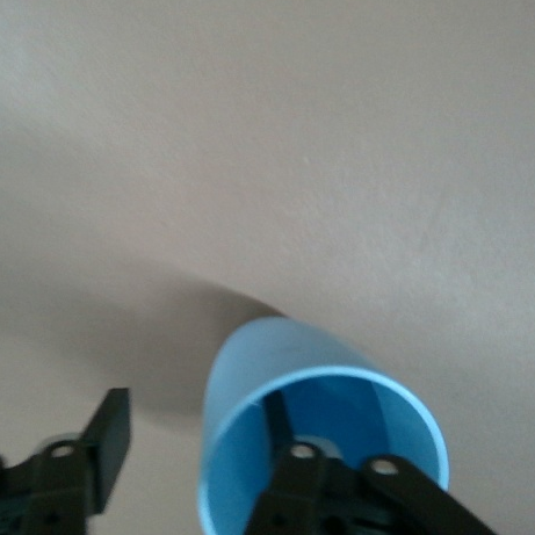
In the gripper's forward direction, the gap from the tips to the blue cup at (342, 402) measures 2.0 centimetres.
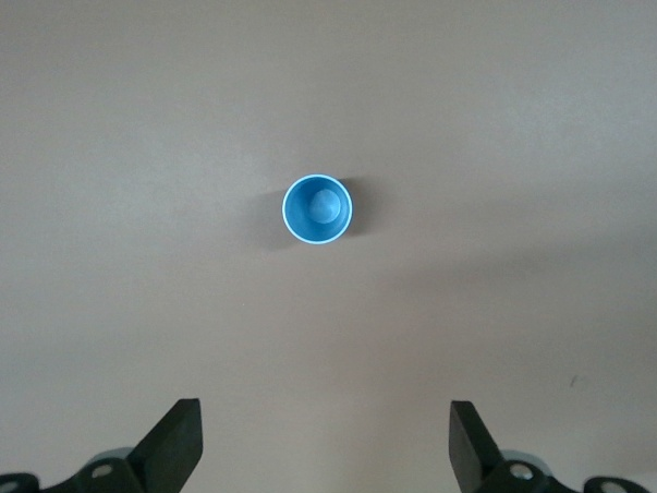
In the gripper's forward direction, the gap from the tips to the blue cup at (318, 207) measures 40.7 centimetres.
